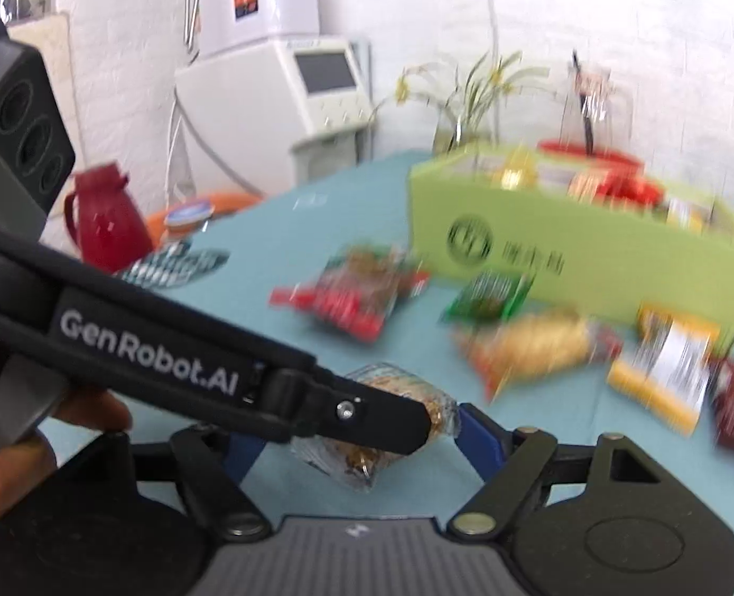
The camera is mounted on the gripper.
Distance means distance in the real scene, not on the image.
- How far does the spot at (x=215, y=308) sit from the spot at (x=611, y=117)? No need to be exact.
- 639mm
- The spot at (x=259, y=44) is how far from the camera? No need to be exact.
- 633mm
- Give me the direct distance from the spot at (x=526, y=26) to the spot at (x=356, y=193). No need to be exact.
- 480mm
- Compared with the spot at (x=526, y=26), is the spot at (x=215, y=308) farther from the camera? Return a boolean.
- false
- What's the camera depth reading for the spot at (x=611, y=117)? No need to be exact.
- 503mm
